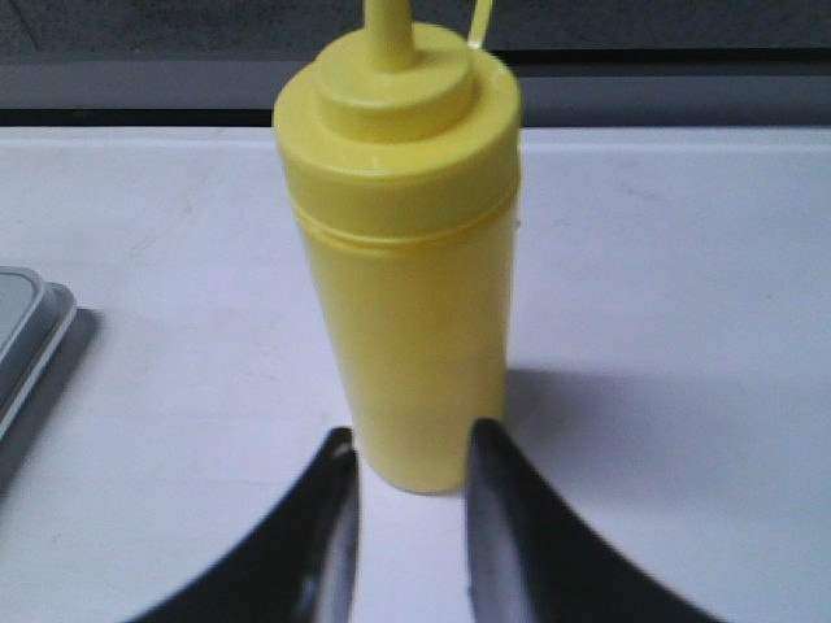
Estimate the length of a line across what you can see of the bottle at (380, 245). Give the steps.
Physical size ≈ 5.6 cm
Endpoints: (306, 244), (512, 248)
Apparent size = √((512 - 306)² + (248 - 244)²) = 206 px
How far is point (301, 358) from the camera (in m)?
0.312
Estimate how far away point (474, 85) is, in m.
0.154
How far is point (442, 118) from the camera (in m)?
0.144
